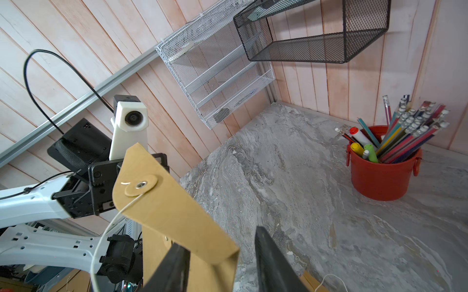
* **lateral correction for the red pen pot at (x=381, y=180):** right
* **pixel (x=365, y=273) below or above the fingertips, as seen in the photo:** below
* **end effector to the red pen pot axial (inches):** 7
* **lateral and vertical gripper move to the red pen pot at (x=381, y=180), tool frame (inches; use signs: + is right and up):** [12, -4]
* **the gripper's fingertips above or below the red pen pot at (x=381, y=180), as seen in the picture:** below
